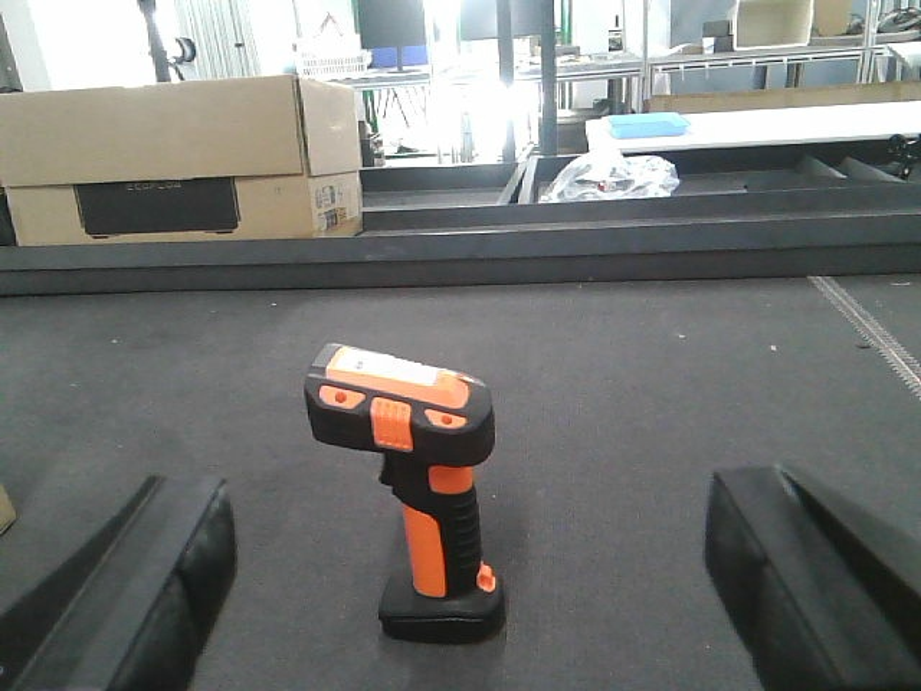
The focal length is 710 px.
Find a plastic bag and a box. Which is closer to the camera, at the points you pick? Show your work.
Plastic bag: pixel (599, 176), depth ~ 166.3 cm
Box: pixel (225, 159), depth ~ 102.0 cm
Depths: 102.0 < 166.3
Answer: box
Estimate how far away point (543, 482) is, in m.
0.584
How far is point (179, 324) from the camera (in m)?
0.974
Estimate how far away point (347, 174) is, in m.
1.181
